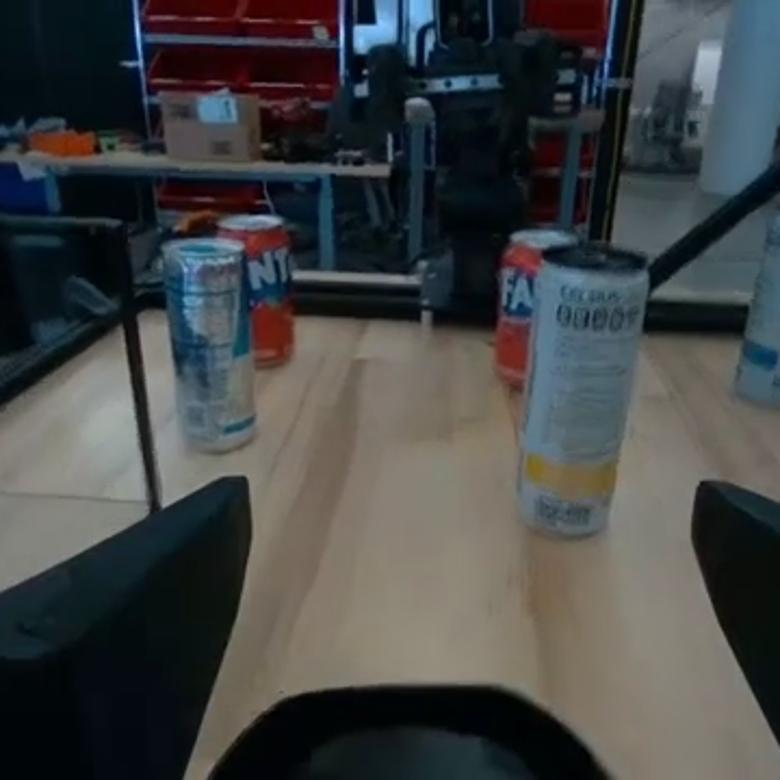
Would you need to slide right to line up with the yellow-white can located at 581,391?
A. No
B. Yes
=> B. Yes
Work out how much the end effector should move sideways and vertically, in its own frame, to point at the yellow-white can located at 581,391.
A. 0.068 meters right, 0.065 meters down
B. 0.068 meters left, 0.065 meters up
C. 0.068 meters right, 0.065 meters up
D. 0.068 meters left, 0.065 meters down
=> A. 0.068 meters right, 0.065 meters down
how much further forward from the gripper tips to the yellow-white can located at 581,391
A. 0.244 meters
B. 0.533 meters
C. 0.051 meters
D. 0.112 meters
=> A. 0.244 meters
